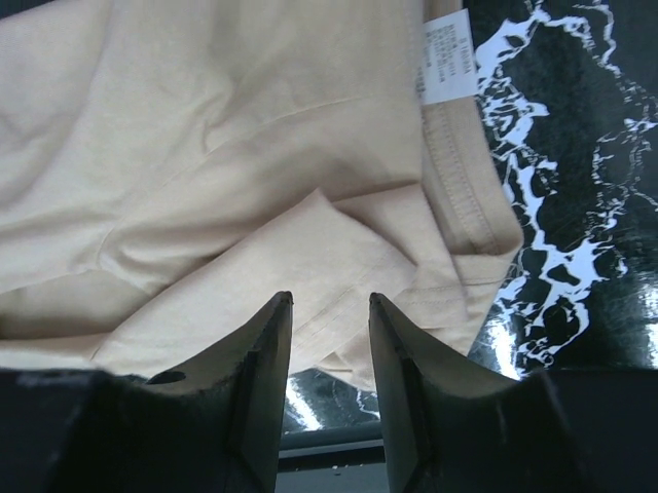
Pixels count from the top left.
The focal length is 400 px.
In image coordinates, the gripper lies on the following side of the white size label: left.
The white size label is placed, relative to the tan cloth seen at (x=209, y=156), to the right in this shot.
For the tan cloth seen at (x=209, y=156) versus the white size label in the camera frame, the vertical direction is down.
